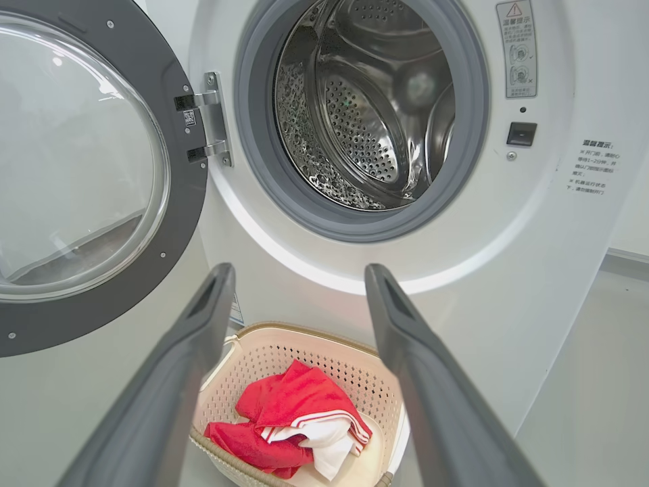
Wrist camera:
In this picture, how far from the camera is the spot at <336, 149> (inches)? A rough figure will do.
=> Around 30 inches
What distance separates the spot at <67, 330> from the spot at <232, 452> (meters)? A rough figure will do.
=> Around 0.25 meters
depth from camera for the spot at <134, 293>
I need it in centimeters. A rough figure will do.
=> Around 42 centimeters
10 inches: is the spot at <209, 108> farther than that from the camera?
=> Yes
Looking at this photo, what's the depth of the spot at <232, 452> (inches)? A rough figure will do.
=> Around 15 inches
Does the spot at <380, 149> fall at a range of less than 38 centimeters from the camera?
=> No
